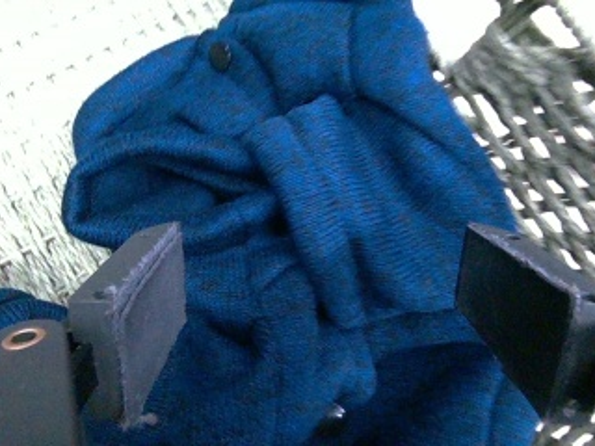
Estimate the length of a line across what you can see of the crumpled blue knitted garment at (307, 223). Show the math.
True size ≈ 16.0 cm
Edges: (66, 223), (515, 223)
Size in pixels = 515 - 66 = 449 px
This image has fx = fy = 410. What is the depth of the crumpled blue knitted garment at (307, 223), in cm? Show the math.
Depth = focal length · true size / size in pixels = 410 · 16.0 / 449 = 14.6 cm
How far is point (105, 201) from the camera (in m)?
0.158
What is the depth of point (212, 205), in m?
0.149
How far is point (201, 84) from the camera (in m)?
0.166
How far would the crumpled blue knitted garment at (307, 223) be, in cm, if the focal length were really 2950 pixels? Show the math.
Depth = focal length · true size / size in pixels = 2950 · 16.0 / 449 = 105.1 cm
